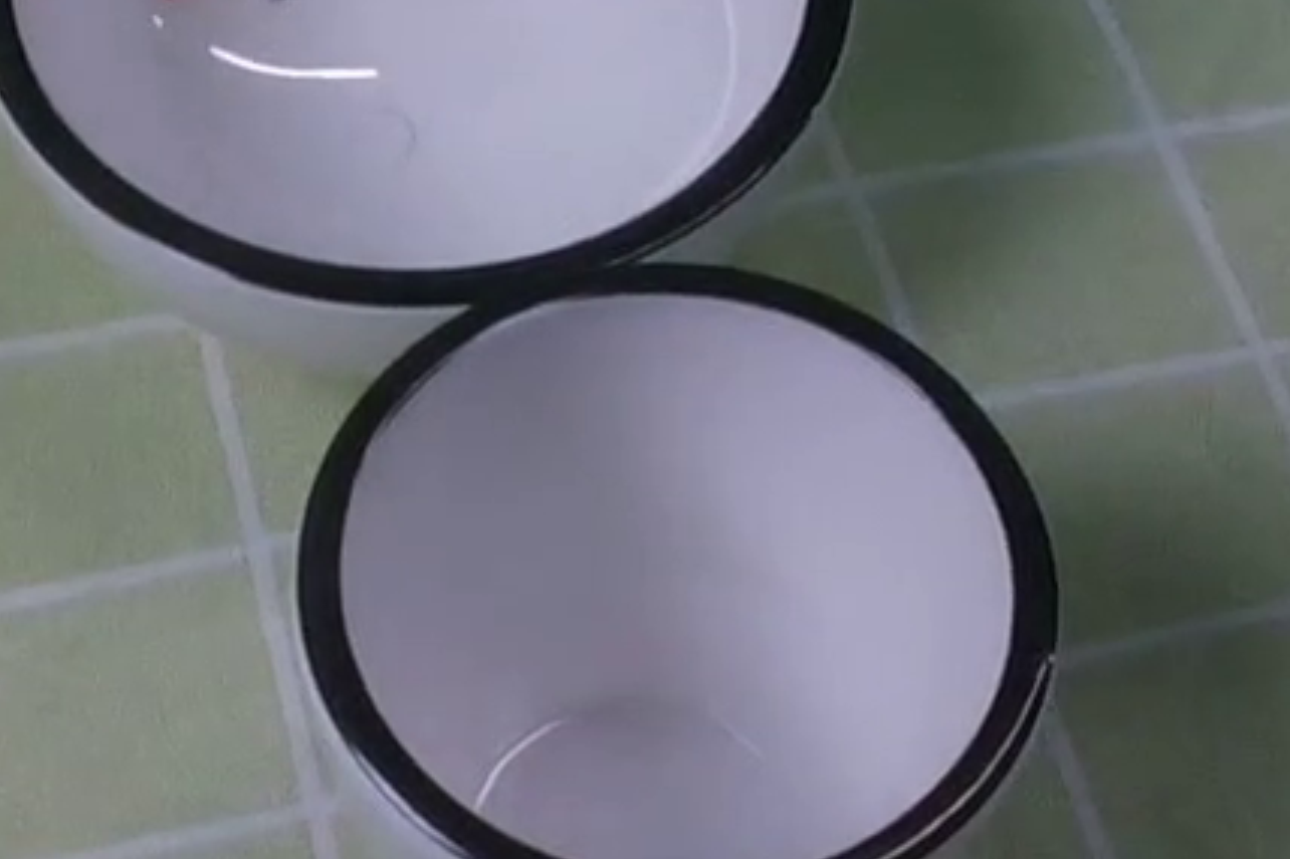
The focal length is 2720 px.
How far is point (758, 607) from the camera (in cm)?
32.7
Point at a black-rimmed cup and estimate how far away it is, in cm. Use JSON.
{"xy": [676, 559], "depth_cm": 32.6}
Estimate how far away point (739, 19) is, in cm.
36.2
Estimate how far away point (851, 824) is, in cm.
32.1
